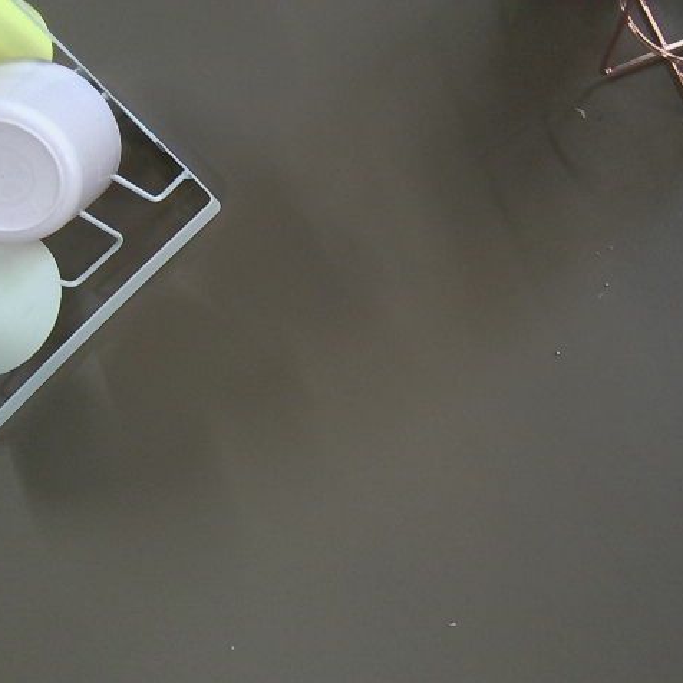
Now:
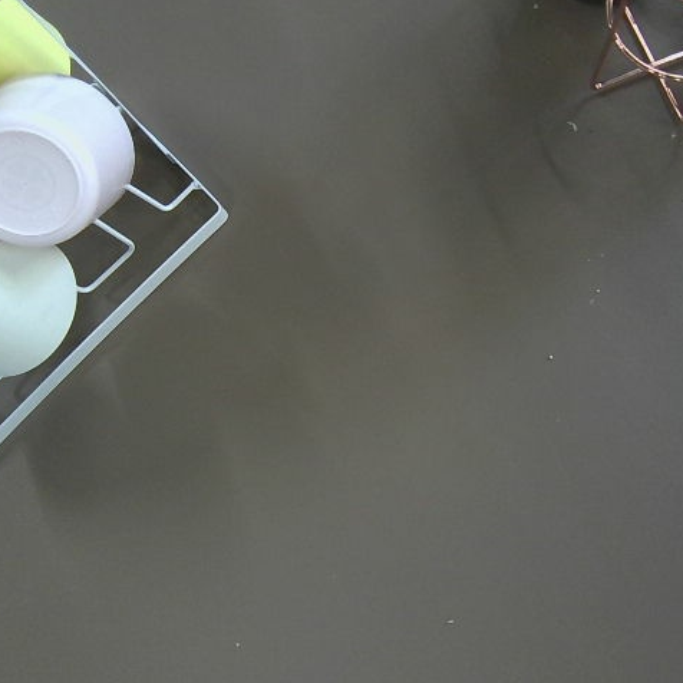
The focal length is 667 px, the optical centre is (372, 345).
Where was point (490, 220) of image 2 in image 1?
[494, 211]
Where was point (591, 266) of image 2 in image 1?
[600, 259]
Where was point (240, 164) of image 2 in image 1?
[233, 152]
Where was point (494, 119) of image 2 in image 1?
[498, 105]
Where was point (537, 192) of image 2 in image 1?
[543, 182]
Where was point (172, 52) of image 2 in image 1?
[162, 34]
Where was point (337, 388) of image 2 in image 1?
[335, 386]
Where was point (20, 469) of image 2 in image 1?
[6, 471]
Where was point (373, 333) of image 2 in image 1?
[372, 329]
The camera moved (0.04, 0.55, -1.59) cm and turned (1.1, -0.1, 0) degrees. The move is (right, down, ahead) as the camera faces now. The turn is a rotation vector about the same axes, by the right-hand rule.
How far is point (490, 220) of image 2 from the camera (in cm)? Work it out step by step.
Same point in image 1: (494, 211)
Lens distortion: small
With the camera's turn undone = (494, 211) rotated by (-1.1, 0.1, 0) degrees = (495, 224)
Disparity in x = 495 − 490 = 5 px, too small to triangulate
Depth ≈ 41.1 cm
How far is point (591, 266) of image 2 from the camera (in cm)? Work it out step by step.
Same point in image 1: (600, 259)
Lens distortion: small
With the camera's turn undone = (600, 259) rotated by (-1.1, 0.1, 0) degrees = (601, 272)
Disparity in x = 601 − 591 = 10 px
Pixels from centre = 601 − 372 = 229 px
Depth = (focal length × move right − pixels from centre × move ahead) ÷ disparity = (667 × 0.04 − 229 × (-1.59)) ÷ 10 = (26.68 − (-364.11)) ÷ 10 = 390.79 ÷ 10 = 39.1 cm
